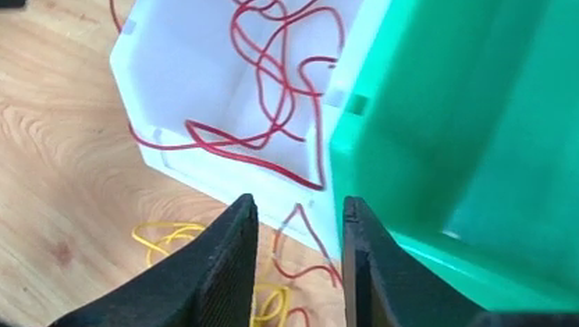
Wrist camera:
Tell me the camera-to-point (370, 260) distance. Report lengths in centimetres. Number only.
10.0
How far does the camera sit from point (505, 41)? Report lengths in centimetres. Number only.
25.9
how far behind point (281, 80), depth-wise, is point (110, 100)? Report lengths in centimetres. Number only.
6.4
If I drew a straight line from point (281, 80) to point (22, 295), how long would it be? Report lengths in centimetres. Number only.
21.0
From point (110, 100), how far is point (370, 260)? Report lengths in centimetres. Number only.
31.0
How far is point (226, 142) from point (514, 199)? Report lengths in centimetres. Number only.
14.3
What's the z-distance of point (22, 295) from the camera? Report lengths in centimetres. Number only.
37.7
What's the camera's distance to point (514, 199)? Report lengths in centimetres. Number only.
24.5
